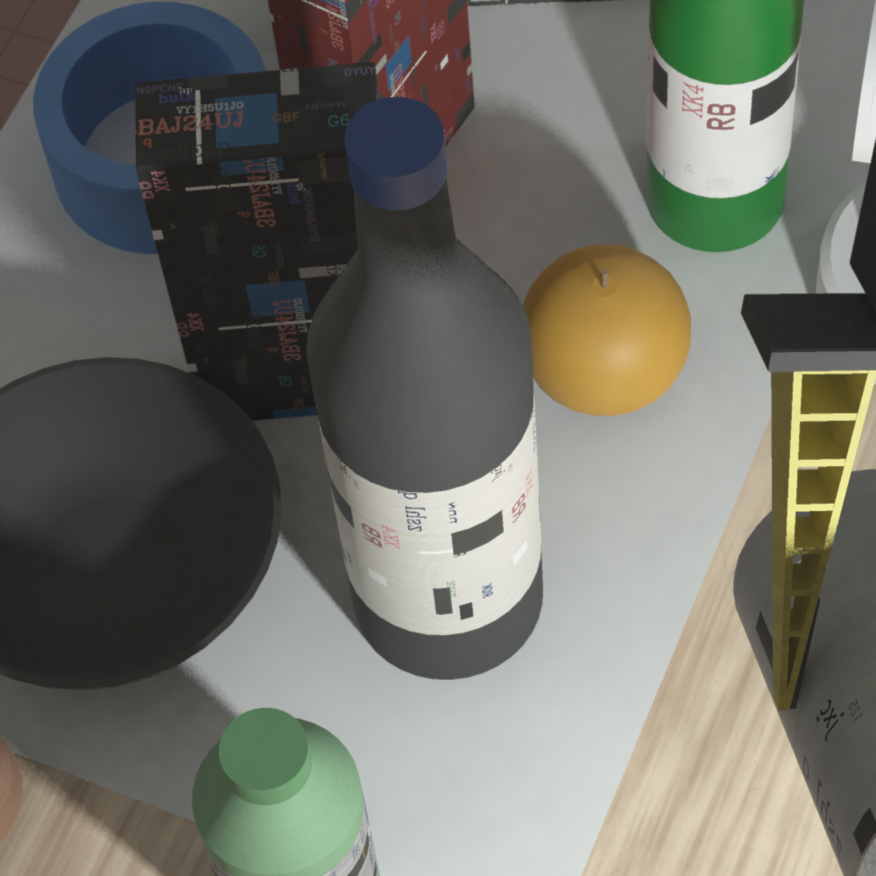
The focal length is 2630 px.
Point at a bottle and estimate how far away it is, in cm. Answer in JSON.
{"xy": [282, 801], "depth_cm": 88.1}
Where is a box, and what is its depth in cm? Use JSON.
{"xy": [250, 218], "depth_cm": 96.9}
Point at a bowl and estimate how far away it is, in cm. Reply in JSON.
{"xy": [125, 520], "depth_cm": 106.8}
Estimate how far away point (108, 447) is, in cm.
107.6
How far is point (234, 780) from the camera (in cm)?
87.3
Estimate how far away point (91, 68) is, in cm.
114.8
